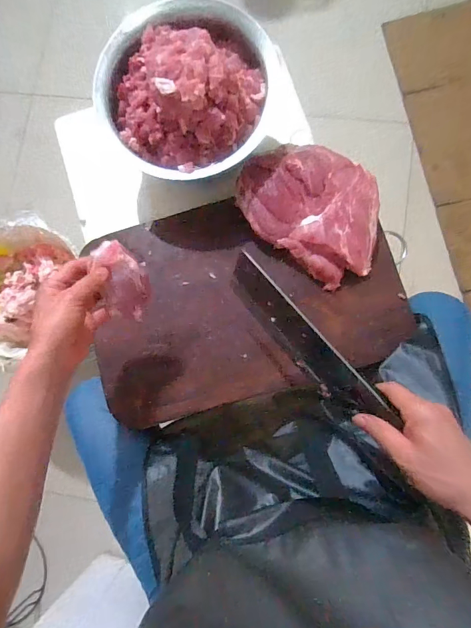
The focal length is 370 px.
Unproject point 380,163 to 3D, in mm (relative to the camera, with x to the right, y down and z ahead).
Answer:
(421, -436, 1133)

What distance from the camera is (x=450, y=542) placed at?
0.962 feet

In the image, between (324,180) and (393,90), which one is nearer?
(324,180)

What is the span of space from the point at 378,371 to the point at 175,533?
36.4 cm

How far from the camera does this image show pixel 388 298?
1.921ft

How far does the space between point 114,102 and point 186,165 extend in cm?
16.5

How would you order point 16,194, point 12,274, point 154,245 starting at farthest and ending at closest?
point 16,194
point 12,274
point 154,245

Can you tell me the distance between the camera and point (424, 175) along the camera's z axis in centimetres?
112.0

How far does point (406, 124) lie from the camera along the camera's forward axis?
3.595 ft

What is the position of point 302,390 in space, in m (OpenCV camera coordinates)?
(0.098, 0.115, 0.556)

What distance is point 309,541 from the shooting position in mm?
346

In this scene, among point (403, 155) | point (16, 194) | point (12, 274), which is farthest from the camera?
point (16, 194)

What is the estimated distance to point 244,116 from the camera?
22.09 inches

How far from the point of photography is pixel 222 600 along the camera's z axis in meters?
0.317

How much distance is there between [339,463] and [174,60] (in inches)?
22.89

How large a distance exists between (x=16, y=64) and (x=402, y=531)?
1698 mm

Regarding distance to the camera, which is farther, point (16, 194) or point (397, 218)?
point (16, 194)

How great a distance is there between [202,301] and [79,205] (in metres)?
0.292

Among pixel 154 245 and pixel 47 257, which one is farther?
pixel 47 257

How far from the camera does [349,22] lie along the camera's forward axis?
1.257 m

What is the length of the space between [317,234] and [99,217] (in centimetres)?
38.1

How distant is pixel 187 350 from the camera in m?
0.600

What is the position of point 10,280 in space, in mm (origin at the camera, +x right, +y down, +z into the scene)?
(-478, -70, 775)
